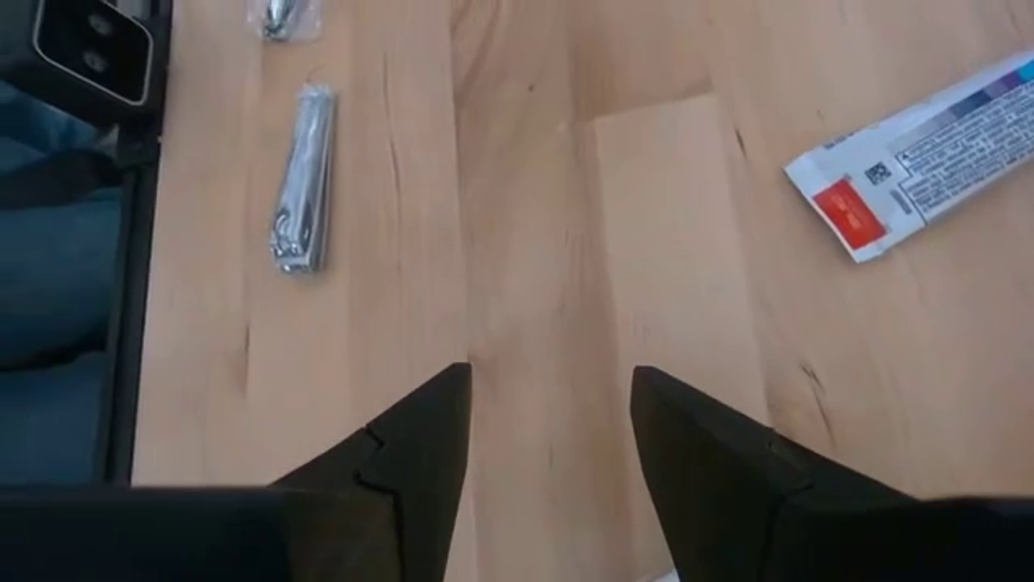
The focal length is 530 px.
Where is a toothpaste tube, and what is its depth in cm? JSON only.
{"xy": [889, 177], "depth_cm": 14.4}
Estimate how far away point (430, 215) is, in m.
0.20
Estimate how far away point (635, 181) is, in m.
0.17
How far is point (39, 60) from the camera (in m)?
0.20
